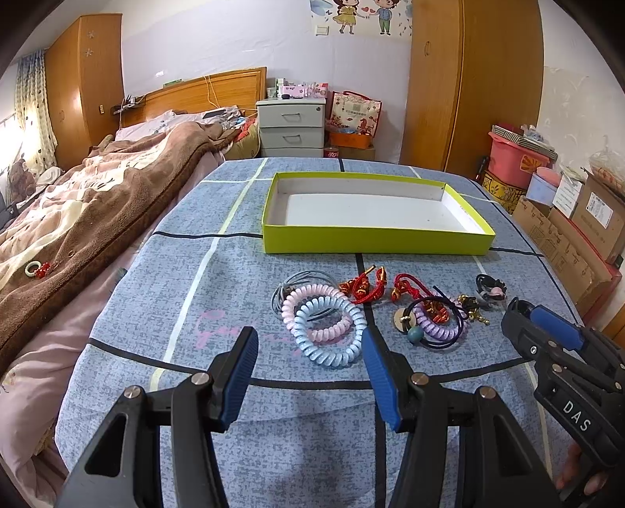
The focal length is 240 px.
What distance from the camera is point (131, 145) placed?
3.767 feet

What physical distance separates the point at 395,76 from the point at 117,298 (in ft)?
6.506

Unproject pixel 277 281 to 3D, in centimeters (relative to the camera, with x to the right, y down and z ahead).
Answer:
(-3.2, 2.4, 21.7)

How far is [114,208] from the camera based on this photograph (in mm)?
468

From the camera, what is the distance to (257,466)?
96 mm

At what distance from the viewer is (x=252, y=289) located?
21.0cm

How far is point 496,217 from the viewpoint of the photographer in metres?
0.341

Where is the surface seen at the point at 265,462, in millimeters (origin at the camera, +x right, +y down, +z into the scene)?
(-27, 120, 99)

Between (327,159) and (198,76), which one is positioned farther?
(198,76)

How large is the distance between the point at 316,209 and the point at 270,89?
163.4cm

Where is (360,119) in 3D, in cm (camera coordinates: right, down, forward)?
(33.1, -93.9, 147.7)

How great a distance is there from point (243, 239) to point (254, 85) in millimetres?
1682

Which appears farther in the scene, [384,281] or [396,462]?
[384,281]

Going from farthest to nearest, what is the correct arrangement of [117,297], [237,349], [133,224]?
[133,224] > [117,297] > [237,349]

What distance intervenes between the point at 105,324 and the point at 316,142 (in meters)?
1.410

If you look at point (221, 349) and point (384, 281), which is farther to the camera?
point (384, 281)

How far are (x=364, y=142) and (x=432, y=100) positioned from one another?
23.71 inches

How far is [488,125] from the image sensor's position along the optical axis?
81.7cm

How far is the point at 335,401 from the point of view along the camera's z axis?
0.428 ft

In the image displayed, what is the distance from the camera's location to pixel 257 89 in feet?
4.624

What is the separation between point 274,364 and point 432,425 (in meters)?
0.122

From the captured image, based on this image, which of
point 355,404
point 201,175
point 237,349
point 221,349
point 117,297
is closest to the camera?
point 237,349

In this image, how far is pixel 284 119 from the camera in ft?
4.053
